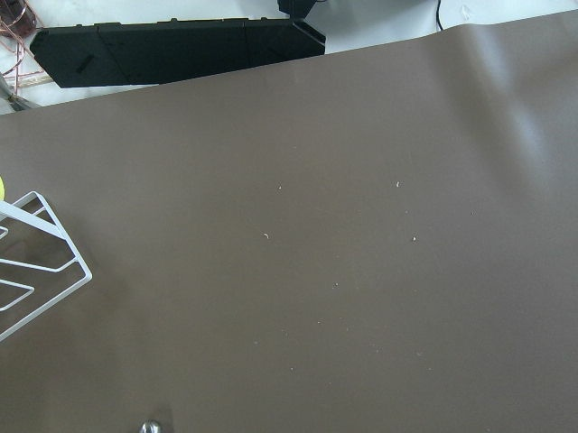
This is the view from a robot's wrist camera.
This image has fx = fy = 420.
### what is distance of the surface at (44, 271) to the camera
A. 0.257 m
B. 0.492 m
B

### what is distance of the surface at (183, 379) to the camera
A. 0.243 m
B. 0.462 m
B

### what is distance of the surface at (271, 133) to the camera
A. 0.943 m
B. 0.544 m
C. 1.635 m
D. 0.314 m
B

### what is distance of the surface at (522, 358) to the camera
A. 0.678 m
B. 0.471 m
B

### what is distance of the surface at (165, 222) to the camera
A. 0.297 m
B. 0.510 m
B

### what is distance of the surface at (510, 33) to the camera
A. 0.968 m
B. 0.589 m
B

